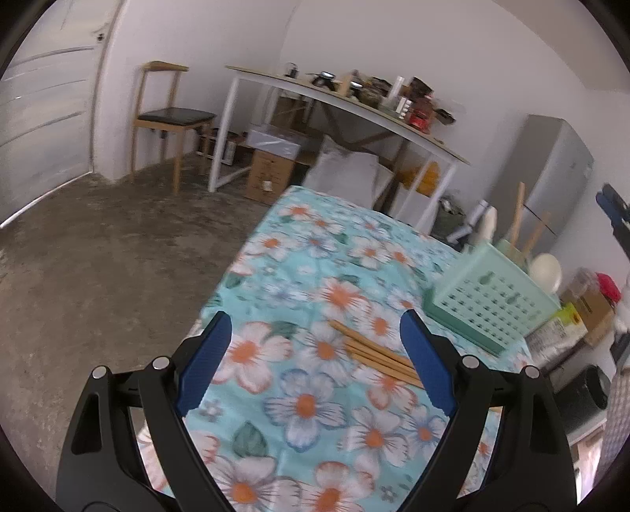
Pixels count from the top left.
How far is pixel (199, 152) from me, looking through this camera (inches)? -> About 65.0 inches
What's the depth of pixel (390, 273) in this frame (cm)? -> About 32.3 centimetres
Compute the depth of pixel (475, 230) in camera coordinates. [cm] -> About 198.0 centimetres
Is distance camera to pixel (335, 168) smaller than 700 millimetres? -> No
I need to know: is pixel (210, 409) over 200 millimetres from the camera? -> No
